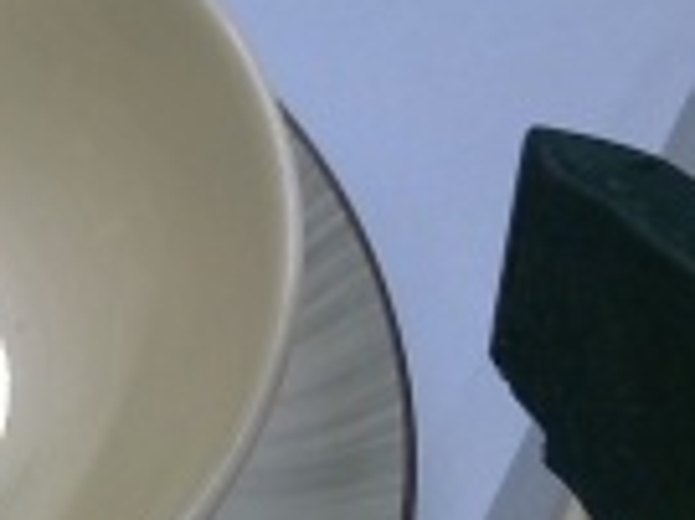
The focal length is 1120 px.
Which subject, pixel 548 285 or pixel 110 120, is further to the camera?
pixel 110 120

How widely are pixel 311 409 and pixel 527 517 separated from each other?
1.74 inches

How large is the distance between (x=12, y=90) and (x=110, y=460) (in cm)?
5.5

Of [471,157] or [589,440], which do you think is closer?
[589,440]

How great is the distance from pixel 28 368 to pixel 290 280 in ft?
0.234

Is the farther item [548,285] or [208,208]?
[208,208]

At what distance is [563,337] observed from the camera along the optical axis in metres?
0.101

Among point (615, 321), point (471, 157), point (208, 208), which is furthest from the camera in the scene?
point (471, 157)

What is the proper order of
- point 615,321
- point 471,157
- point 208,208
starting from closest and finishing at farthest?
point 615,321
point 208,208
point 471,157

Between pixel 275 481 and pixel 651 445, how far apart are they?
0.284ft

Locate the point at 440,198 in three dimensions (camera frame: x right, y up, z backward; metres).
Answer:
(0.017, 0.012, -0.229)

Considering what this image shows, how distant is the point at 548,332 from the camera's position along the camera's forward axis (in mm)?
104

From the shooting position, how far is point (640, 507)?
0.302 ft

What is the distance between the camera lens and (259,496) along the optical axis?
168 mm

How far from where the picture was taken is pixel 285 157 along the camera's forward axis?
5.02 inches

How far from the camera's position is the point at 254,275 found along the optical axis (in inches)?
4.91

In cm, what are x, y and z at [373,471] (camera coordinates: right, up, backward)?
(0.3, -3.0, -16.1)

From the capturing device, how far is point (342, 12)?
25.1cm

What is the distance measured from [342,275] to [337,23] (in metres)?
0.090

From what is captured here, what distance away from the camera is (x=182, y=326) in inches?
5.52

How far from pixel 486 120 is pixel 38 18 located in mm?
120

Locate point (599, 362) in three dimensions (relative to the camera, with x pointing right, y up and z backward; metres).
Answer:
(0.020, -0.008, -0.096)

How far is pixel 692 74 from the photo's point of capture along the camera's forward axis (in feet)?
0.894
